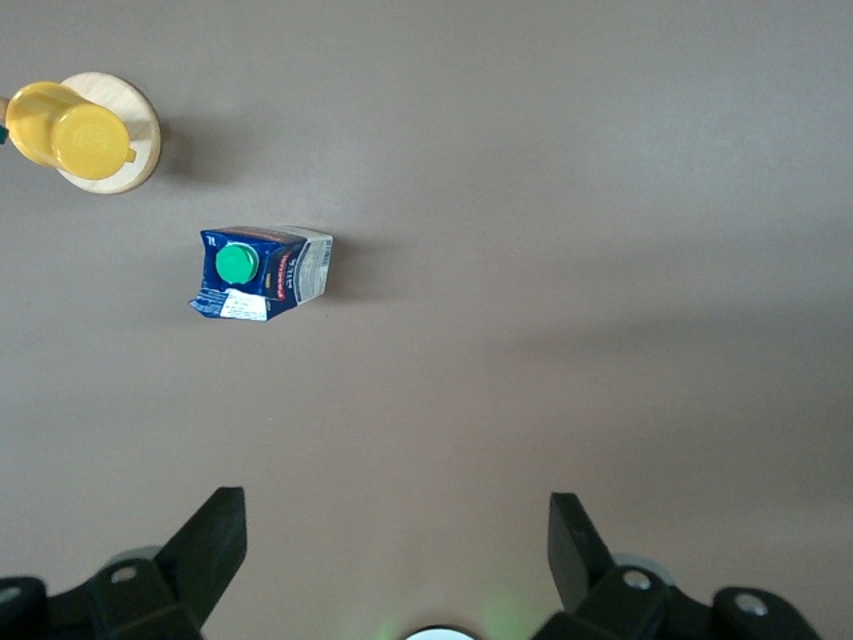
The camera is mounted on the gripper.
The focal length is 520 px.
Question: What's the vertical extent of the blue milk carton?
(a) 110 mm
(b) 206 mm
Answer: (b) 206 mm

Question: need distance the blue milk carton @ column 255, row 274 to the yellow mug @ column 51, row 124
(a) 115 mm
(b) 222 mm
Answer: (b) 222 mm

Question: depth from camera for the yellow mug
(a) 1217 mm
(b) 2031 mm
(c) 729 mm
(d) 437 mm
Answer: (d) 437 mm

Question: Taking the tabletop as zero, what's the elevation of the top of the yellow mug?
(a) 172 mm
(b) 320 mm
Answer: (a) 172 mm

